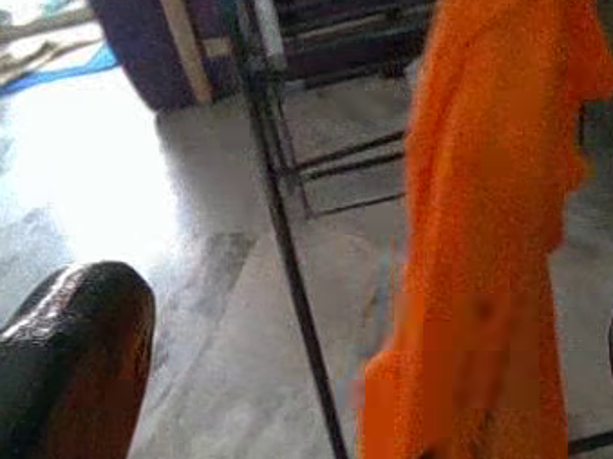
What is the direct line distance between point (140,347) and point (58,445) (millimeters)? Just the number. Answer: 29
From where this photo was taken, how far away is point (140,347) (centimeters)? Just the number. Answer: 9.8
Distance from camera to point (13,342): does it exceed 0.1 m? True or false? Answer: False.
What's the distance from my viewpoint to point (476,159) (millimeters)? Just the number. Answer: 192
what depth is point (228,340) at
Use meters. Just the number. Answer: 1.117
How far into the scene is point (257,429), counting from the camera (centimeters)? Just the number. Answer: 97.2
